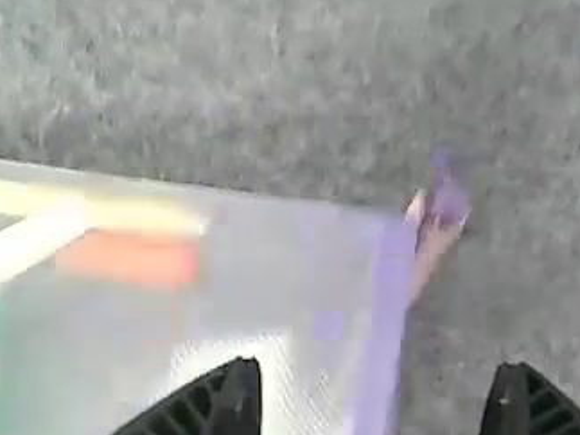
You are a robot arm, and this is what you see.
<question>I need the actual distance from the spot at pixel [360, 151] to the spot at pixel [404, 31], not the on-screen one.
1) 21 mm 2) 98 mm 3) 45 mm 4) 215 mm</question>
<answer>3</answer>
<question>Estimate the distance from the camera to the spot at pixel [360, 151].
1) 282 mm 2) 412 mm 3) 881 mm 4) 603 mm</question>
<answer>1</answer>
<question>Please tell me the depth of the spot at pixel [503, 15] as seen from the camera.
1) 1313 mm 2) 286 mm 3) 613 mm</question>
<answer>2</answer>
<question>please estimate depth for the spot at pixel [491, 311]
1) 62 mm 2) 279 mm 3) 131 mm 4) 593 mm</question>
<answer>2</answer>
